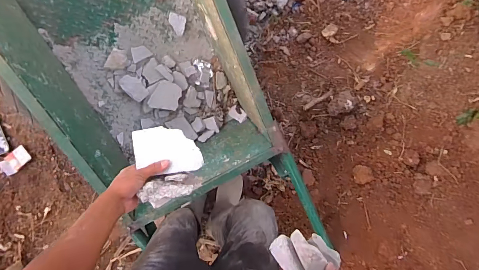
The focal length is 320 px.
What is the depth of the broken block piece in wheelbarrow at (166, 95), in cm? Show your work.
Edge pixels: (169, 81), (160, 109)
Physical size ≈ 10.5 cm
Size in pixels = sqrt((169 - 160)^2 + (109 - 81)^2) = 29 px
Depth = focal length * physical size / size in pixels = 320 * 10.5 / 29 = 115.9 cm
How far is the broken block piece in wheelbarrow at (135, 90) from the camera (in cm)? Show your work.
Edge pixels: (123, 75), (145, 97)
Physical size ≈ 10.8 cm
Size in pixels = sqrt((145 - 123)^2 + (97 - 75)^2) = 31 px
Depth = focal length * physical size / size in pixels = 320 * 10.8 / 31 = 111.5 cm
